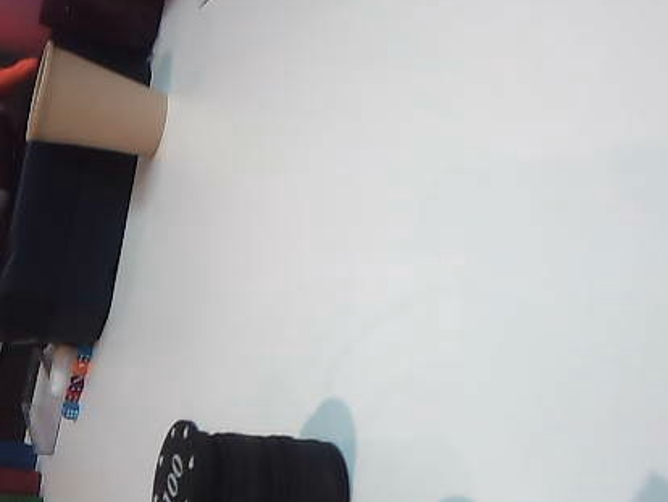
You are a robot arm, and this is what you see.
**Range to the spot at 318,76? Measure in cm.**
Roughly 33.0 centimetres from the viewpoint.

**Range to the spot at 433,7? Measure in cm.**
It's roughly 25.1 centimetres from the lens.

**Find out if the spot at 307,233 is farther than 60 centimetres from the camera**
no

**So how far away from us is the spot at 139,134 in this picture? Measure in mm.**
It's 581 millimetres away.

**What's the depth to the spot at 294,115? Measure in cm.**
It's 34.5 centimetres away.

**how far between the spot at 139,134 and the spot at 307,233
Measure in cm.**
They're about 32.0 centimetres apart.

